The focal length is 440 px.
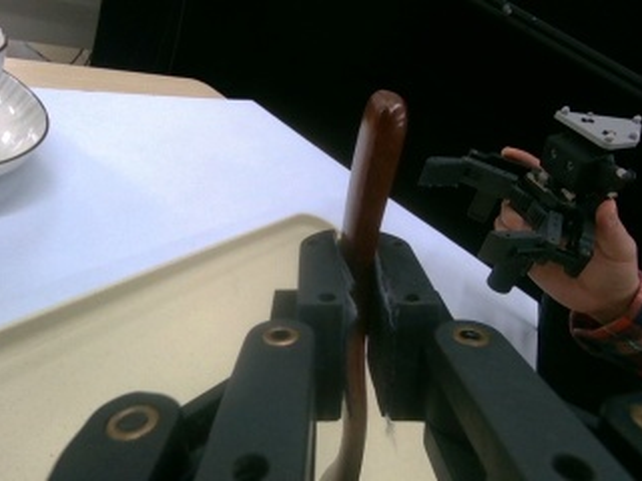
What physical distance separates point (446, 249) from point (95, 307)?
441 millimetres

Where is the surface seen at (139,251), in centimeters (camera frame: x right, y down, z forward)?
(-11.8, 0.7, 27.8)

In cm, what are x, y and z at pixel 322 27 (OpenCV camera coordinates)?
(0.2, -64.2, 130.4)

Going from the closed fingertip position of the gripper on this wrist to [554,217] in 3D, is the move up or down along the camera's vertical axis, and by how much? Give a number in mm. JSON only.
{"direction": "up", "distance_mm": 25}

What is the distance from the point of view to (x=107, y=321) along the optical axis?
217 mm

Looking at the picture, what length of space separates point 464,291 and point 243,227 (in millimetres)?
260

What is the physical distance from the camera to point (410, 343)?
0.075 meters

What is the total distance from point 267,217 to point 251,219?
20 millimetres

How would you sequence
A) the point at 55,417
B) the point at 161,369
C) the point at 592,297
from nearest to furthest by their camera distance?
the point at 55,417
the point at 161,369
the point at 592,297

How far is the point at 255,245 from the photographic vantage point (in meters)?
0.343

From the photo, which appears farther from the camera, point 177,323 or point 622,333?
point 622,333

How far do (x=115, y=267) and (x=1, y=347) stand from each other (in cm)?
8.6

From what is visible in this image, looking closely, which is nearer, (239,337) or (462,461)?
(462,461)

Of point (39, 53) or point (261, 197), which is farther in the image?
point (39, 53)

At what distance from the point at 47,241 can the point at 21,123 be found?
9.6 centimetres

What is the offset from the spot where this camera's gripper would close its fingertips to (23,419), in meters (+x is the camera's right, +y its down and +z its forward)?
(-0.121, 0.062, 0.049)

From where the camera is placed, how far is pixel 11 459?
15.1cm

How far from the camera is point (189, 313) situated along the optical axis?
0.823 ft

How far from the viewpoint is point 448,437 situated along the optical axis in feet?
0.231

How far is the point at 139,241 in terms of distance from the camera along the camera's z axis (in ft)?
0.935

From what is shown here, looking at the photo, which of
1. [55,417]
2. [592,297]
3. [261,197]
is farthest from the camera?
[261,197]

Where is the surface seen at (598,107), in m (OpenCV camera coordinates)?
(0.675, -0.325, 1.071)

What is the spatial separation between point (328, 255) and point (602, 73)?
122.7cm

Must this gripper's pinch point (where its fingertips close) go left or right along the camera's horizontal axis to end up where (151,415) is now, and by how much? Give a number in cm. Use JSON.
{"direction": "left", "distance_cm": 2.8}

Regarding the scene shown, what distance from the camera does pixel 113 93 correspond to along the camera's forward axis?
44.7 cm

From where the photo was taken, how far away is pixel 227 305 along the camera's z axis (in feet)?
0.896

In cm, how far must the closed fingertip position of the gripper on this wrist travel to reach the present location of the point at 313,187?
40.8
